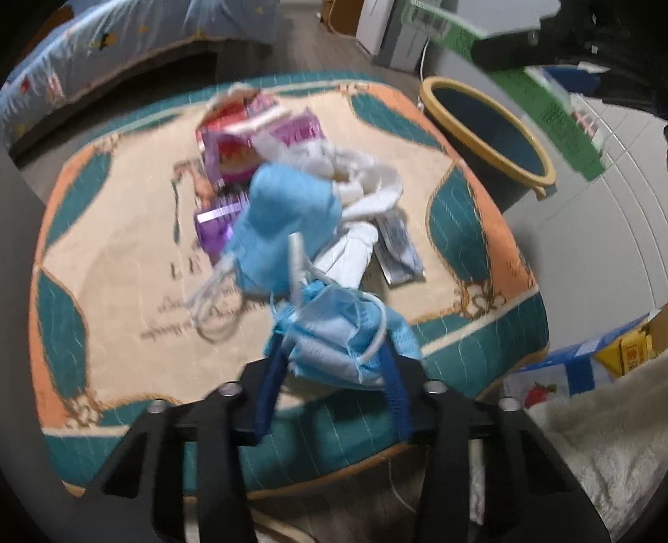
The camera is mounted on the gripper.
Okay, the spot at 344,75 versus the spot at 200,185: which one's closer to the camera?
The spot at 200,185.
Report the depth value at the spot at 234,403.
7.0 cm.
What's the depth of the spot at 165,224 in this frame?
17.8 cm.
